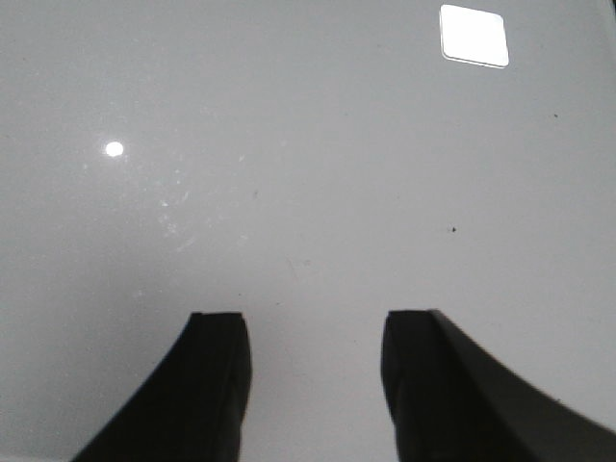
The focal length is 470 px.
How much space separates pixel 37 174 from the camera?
1.050 ft

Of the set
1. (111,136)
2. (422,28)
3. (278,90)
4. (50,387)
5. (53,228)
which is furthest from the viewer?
(422,28)

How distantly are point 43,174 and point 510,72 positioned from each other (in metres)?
0.396

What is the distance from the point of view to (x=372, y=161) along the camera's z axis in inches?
14.62

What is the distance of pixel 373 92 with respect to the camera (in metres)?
0.400

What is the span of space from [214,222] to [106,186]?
0.252ft

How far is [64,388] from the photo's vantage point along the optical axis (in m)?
0.272

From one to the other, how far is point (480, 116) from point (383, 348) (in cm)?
34.8

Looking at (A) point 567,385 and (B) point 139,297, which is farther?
(A) point 567,385

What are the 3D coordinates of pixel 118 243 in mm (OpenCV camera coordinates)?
(-121, 15, 311)

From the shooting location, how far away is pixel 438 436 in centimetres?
7.7

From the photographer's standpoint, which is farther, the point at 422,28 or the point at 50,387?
the point at 422,28

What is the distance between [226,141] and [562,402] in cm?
29.5

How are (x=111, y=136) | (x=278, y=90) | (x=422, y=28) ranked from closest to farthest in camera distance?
(x=111, y=136), (x=278, y=90), (x=422, y=28)

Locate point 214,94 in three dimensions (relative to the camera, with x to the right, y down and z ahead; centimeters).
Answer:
(-7.1, -9.8, 37.1)

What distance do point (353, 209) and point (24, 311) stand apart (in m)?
0.222

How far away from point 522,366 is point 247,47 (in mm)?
320

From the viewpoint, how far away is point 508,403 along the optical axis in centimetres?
7.4

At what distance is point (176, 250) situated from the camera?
0.315 m

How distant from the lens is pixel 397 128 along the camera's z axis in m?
0.389

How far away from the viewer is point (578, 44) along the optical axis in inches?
18.56

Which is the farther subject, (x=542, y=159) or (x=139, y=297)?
(x=542, y=159)

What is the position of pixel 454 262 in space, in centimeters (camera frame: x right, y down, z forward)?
(10.9, 3.1, 34.8)
